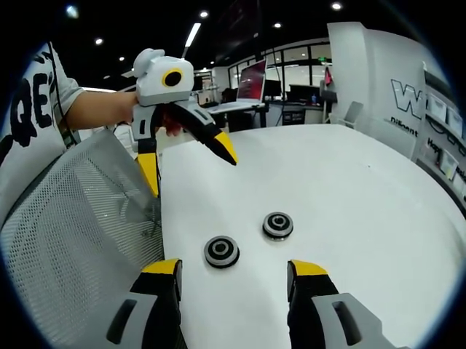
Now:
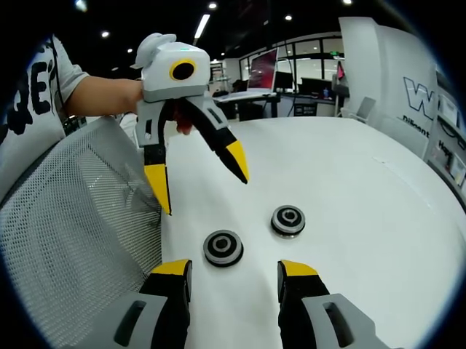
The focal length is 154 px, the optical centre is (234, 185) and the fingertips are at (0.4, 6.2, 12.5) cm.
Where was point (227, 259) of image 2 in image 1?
[225, 261]
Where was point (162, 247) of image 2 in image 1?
[163, 255]
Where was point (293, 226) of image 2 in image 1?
[282, 230]
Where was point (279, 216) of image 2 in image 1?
[269, 221]
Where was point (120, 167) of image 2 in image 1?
[117, 178]
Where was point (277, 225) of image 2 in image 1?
[268, 230]
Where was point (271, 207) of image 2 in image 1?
[263, 214]
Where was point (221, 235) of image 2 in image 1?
[220, 240]
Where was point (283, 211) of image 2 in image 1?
[273, 217]
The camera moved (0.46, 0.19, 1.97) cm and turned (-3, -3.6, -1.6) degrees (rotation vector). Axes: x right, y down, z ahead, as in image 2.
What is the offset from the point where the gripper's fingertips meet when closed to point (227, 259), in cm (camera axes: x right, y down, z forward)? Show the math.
In image 1: (225, 261)
Lens distortion: small
Without the rotation = (225, 261) rotated by (3, 3.6, 1.6) degrees = (233, 251)
Disparity in y = 251 − 259 = -8 px, too small to triangulate
Depth by eye ≈ 14.1 cm
Right of the camera ≈ -0.7 cm
Down from the camera ≈ 7.4 cm
Offset = (right, down, depth) − fingertips = (-0.7, 7.4, 14.1) − (0.4, 6.2, 12.5) = (-1.1, 1.2, 1.6) cm
Would closing now pinch that exact spot? no
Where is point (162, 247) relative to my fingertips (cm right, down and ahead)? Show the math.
In image 1: (163, 255)
Lens distortion: too large to triangulate
Depth by eye ≈ 17.2 cm
Right of the camera ≈ -9.3 cm
Down from the camera ≈ 8.0 cm
Offset = (right, down, depth) − fingertips = (-9.3, 8.0, 17.2) − (0.4, 6.2, 12.5) = (-9.7, 1.8, 4.7) cm
Would closing now pinch that exact spot? no
